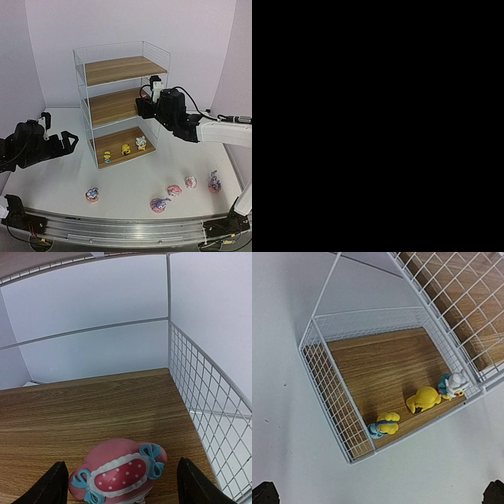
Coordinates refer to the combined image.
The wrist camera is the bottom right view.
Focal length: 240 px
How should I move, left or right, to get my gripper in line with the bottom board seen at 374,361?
Left, no doubt.
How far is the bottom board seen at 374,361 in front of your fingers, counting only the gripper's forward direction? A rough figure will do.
0.33 metres ahead.
